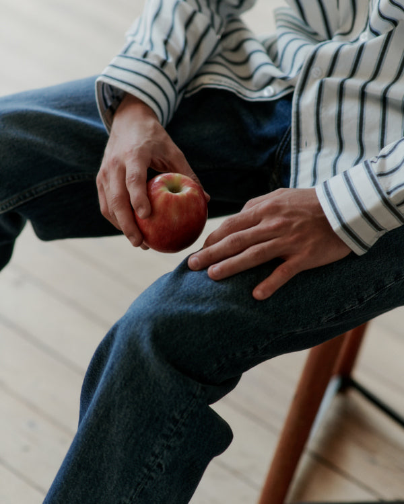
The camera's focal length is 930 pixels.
width of the red apple near x=173, y=213: 2.8 inches
the red apple near x=173, y=213 observed depth: 36.8 inches
